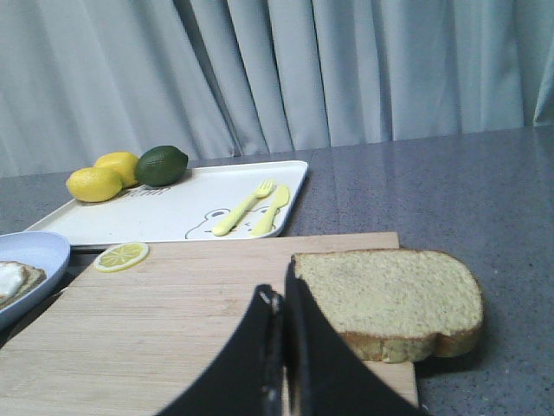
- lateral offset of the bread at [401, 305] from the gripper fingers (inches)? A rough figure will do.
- 3 inches right
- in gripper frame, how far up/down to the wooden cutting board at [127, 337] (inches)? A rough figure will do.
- 6 inches down
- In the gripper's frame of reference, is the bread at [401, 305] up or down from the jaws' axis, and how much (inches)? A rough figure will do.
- 4 inches down
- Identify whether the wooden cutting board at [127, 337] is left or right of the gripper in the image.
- left
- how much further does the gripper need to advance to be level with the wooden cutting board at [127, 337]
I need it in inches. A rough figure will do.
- 7 inches
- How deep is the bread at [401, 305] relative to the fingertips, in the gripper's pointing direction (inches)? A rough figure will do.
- 6 inches
